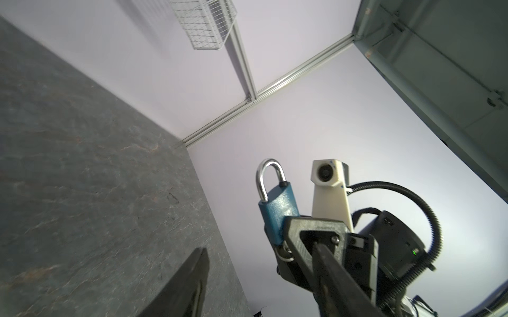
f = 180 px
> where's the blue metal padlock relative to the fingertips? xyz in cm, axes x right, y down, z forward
(1.8, -1.4, 5.1)
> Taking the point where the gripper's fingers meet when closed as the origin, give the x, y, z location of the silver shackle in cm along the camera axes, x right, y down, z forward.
(0.5, -2.4, 4.7)
